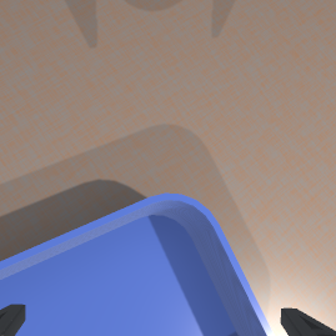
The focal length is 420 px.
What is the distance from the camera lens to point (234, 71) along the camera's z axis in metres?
0.43

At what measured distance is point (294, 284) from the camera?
1.234 ft

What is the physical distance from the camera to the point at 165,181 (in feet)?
1.24

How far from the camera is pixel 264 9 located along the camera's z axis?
45.6 centimetres

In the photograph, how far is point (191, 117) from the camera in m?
0.40

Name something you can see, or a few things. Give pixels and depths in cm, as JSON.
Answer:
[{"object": "bin", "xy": [101, 296], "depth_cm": 33.7}]

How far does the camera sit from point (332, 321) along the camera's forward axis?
1.226ft

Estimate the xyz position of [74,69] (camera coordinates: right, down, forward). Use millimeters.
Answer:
(-88, -93, 391)

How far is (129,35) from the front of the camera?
413 millimetres

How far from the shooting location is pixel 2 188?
0.35 m

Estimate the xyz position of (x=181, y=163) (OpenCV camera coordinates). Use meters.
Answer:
(0.012, -0.004, 0.386)

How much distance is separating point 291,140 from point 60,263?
24.6cm
